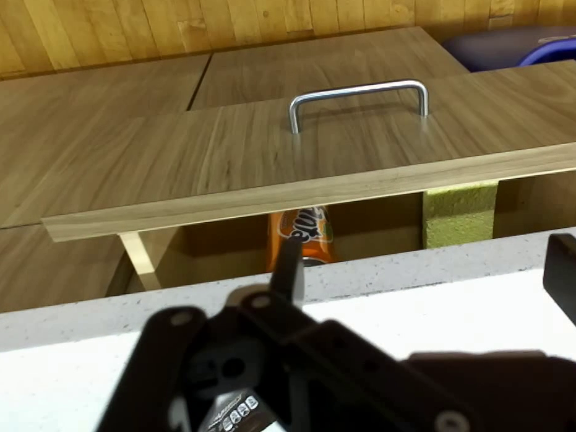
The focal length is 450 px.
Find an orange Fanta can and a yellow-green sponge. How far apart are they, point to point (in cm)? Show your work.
Orange Fanta can: pixel (298, 223), depth ≈ 36.7 cm
Yellow-green sponge: pixel (457, 205), depth ≈ 42.8 cm
Gap in the image plane ≈ 14.6 cm
Depth gap = 42.8 - 36.7 = 6.1 cm
Distance = sqrt(gap in the image plane^2 + depth gap^2) = sqrt(14.6^2 + 6.1^2) = 15.8 cm
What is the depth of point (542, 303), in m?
0.313
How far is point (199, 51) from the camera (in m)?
1.008
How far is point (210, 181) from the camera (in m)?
0.307
